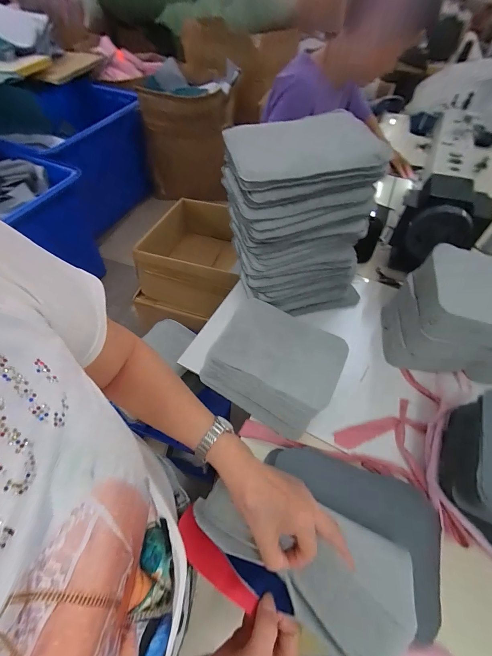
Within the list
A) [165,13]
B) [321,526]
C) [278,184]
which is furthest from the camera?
[165,13]

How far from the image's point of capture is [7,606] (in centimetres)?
11.3

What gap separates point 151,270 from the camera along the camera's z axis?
0.908 m

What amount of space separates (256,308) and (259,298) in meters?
0.026

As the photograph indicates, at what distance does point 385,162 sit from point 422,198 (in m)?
0.275

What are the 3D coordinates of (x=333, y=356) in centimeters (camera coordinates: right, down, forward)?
(16.4, 5.3, 53.8)

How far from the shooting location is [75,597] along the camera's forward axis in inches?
5.34

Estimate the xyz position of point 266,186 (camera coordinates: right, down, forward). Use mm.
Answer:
(29, -200, 408)

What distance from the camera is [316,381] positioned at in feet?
1.683

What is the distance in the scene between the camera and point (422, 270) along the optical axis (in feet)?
1.774

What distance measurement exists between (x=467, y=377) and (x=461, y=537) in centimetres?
27.5

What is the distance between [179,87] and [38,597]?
242.2cm

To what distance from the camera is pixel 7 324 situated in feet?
0.514

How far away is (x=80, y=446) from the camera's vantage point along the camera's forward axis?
0.163m

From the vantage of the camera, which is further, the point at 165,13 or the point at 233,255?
the point at 165,13

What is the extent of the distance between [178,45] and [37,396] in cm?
259.6

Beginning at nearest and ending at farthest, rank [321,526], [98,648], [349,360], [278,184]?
[98,648], [321,526], [278,184], [349,360]

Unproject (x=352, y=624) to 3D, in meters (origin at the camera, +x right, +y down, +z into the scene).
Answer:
(0.099, 0.277, 0.268)

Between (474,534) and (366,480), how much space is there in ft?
0.510

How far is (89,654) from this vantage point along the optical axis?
0.437 ft

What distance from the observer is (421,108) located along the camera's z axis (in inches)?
48.15

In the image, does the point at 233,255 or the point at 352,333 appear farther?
the point at 233,255

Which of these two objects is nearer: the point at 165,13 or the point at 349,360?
the point at 349,360
